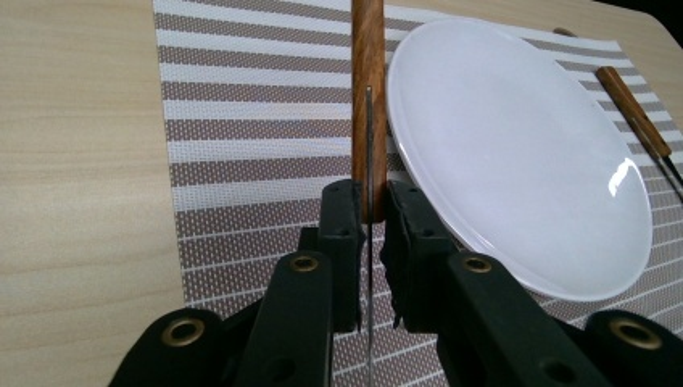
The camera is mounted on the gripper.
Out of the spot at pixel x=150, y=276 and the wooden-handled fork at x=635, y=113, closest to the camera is the spot at pixel x=150, y=276.
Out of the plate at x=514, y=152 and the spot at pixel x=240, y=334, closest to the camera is the spot at pixel x=240, y=334.
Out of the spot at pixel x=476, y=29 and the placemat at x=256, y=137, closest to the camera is the placemat at x=256, y=137.
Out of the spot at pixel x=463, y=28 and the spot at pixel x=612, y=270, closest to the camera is the spot at pixel x=612, y=270.
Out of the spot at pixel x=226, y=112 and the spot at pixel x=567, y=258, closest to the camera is the spot at pixel x=226, y=112.
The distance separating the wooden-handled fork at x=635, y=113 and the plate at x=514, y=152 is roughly 0.17 meters.
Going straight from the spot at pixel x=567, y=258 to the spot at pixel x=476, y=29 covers 0.17 meters.
